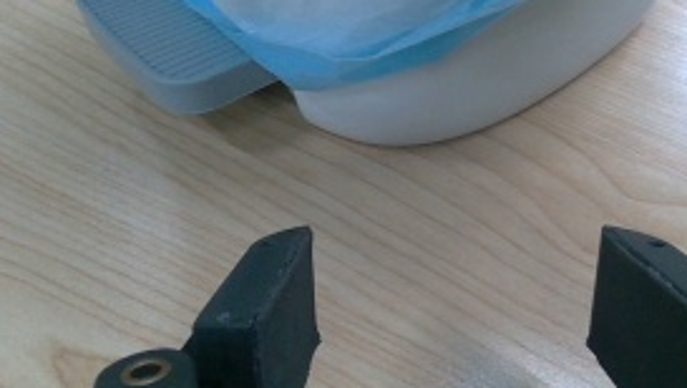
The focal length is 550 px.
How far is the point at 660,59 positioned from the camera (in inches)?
7.45

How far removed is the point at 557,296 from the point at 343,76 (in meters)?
0.08

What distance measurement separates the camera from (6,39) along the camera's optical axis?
0.22 meters

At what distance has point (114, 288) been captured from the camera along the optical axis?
5.87 inches

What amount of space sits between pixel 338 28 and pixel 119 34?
0.238 feet

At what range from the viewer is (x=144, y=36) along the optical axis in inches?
6.48

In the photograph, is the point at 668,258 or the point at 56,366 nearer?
the point at 668,258

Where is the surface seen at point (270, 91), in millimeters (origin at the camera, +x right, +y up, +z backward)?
(-24, 34, -193)

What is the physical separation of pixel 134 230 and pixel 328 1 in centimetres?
8.4

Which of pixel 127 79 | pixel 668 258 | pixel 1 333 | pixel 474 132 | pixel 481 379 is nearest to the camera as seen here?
pixel 668 258

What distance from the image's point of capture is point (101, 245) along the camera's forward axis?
0.520 feet

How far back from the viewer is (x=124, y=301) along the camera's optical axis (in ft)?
0.48

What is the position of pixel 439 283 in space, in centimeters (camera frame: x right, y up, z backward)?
(2.5, -2.4, -14.1)

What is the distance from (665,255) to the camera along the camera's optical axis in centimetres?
8.1

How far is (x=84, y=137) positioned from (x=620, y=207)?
0.17 m

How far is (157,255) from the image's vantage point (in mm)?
154

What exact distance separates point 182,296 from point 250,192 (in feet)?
0.12

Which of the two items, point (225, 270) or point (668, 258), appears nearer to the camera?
point (668, 258)

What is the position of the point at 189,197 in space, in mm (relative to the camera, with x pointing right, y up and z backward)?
(-44, -1, -167)

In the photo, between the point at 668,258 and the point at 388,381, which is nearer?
the point at 668,258

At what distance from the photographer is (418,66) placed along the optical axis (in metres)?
0.14

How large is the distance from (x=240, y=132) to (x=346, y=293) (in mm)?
69

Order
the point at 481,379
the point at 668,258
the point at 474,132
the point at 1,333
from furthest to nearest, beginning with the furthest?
the point at 474,132, the point at 1,333, the point at 481,379, the point at 668,258
